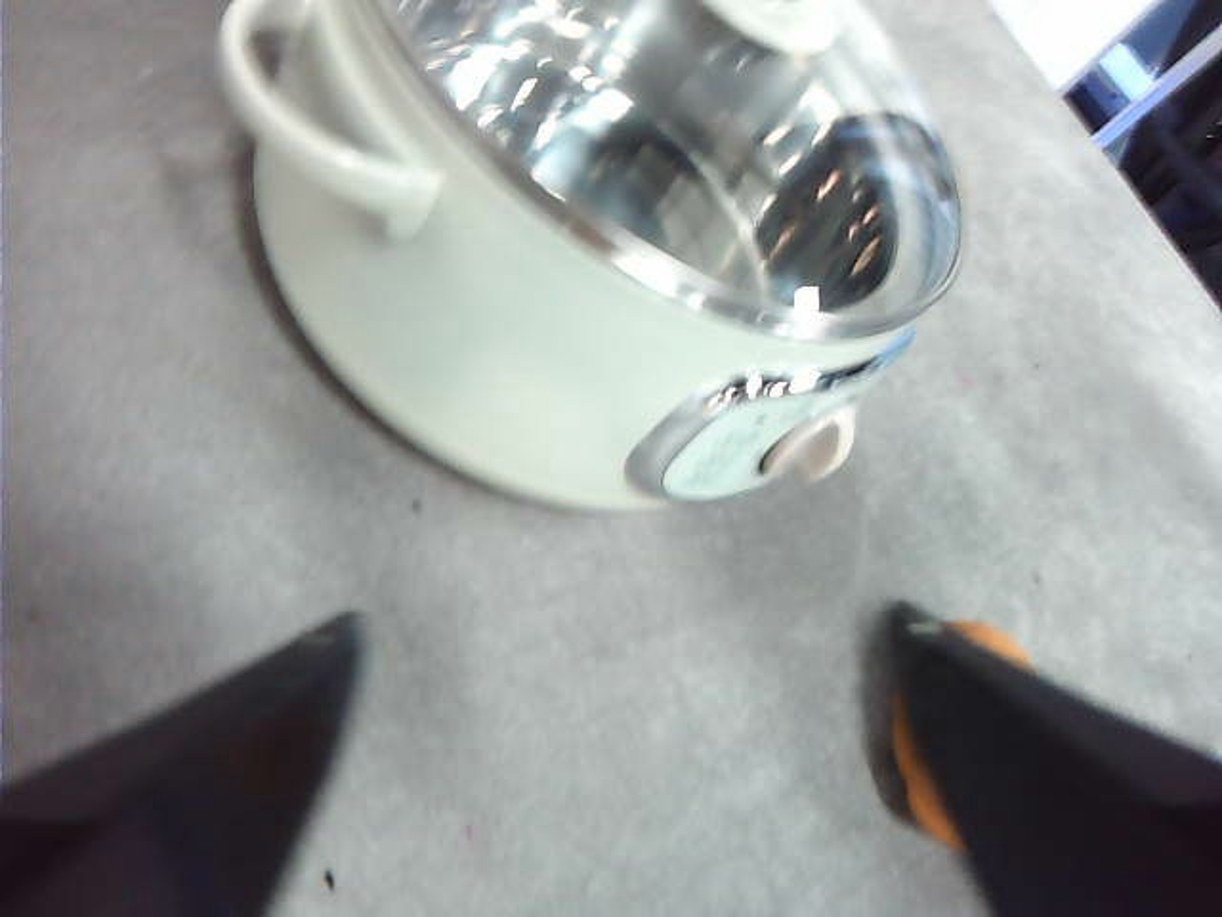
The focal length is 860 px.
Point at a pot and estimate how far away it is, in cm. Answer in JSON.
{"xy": [514, 344], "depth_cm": 25.4}
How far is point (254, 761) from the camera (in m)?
0.100
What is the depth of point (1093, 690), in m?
0.456
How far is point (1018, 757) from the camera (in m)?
0.098
